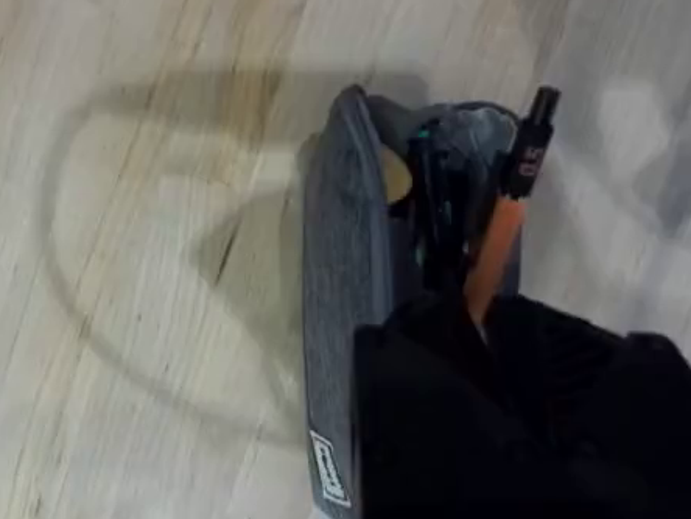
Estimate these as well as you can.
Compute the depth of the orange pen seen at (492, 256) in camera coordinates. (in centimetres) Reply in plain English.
Measured from the camera, the orange pen seen at (492, 256) is 19.9 centimetres away.

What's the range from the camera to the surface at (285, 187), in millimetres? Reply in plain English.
Along the camera's viewing axis, the surface at (285, 187) is 310 millimetres out.

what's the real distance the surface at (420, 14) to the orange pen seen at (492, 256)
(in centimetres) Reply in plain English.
The segment joining the surface at (420, 14) and the orange pen seen at (492, 256) has a length of 17.3 centimetres.

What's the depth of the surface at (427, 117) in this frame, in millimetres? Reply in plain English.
The depth of the surface at (427, 117) is 278 millimetres.

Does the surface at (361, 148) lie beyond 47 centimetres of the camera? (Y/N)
N.

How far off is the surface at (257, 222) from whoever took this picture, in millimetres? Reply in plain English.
From the lens, the surface at (257, 222) is about 311 millimetres away.

